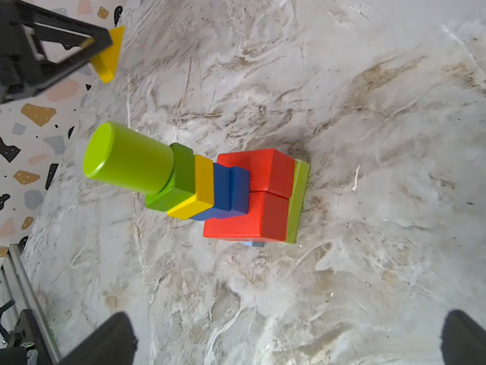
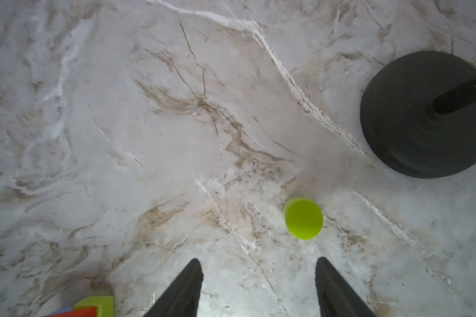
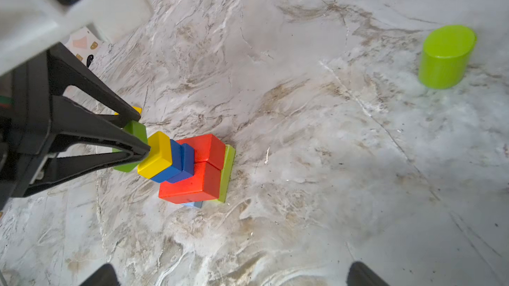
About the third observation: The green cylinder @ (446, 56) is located 20 cm from the end effector's fingertips.
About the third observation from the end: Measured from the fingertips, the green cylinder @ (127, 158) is 12 cm away.
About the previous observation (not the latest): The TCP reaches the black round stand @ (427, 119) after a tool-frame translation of 15 cm to the right, 5 cm up and 10 cm forward.
